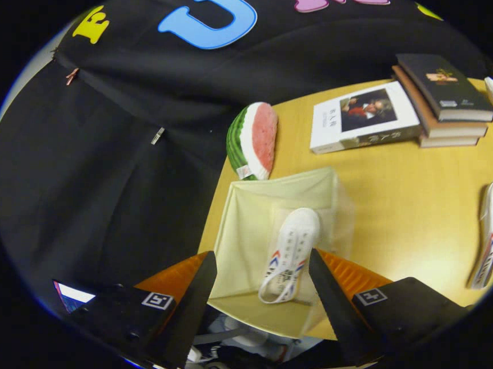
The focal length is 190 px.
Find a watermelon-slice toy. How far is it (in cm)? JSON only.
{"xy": [253, 140], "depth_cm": 48.8}
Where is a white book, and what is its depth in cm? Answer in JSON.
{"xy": [364, 117], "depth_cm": 36.0}
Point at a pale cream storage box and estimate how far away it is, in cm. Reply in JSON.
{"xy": [249, 219], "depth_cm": 39.5}
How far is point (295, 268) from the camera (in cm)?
35.2
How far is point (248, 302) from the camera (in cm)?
29.7
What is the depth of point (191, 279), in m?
0.10
